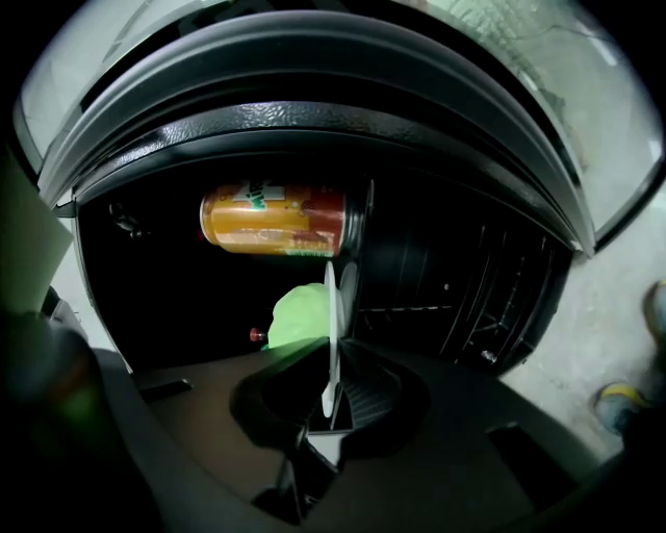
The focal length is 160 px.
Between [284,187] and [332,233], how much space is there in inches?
1.70

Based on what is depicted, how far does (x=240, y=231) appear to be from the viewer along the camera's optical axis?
3.84 inches

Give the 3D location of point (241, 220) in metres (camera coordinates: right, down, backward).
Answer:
(-0.061, -0.029, -0.093)

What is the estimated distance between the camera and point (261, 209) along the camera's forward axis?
92mm

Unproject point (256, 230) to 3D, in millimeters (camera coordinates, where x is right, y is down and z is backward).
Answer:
(-52, -23, -98)

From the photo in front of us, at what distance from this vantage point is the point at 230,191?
90 mm

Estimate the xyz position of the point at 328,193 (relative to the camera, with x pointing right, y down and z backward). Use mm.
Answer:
(-4, -46, -95)

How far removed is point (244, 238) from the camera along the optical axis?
0.101 meters

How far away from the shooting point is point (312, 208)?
3.73 inches

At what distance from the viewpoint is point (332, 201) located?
0.311 feet

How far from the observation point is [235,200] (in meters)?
0.090

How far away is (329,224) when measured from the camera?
0.323 feet

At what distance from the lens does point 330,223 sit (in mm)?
98
